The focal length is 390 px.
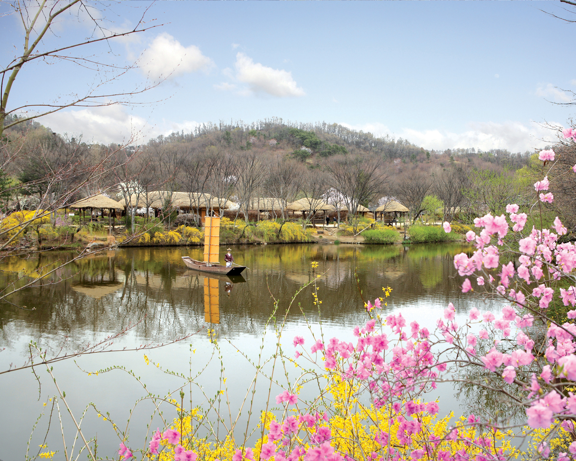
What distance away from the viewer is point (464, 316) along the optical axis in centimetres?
974

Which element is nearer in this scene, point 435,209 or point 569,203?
point 569,203

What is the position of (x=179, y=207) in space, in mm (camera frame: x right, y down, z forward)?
(-9183, -1928, 33094)

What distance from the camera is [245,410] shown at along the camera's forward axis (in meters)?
5.14

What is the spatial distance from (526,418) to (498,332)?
10.6 feet

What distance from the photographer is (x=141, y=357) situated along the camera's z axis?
22.6ft

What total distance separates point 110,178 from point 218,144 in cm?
3492

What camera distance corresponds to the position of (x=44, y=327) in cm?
836

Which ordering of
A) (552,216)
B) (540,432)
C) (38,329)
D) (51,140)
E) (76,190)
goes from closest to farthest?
(76,190), (540,432), (38,329), (552,216), (51,140)

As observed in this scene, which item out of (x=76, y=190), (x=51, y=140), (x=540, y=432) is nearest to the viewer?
(x=76, y=190)

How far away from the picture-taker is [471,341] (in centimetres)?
243

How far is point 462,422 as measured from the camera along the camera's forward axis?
396cm

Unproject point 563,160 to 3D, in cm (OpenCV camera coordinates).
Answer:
(661, -169, 938)

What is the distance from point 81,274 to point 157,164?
1855cm

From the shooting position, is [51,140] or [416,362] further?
[51,140]

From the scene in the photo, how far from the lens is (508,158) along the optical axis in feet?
246

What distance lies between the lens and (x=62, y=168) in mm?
2867

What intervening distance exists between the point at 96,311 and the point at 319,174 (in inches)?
1359

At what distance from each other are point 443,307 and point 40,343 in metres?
9.48

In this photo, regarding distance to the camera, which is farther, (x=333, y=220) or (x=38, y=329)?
(x=333, y=220)

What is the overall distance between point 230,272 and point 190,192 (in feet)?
57.5

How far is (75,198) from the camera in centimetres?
537

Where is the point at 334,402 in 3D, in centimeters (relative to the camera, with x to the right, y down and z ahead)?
(44, 163, 368)
